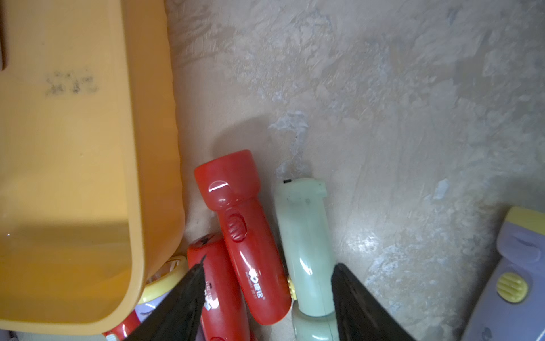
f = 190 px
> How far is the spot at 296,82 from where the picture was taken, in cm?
Around 15.8 cm.
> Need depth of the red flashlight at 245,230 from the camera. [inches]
Around 5.3 in.
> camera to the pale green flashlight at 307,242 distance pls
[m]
Around 0.134 m.
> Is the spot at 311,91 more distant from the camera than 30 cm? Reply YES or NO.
NO.
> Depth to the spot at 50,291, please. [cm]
Around 14.9 cm.
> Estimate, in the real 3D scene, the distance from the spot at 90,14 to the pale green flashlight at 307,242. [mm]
Around 277 mm.
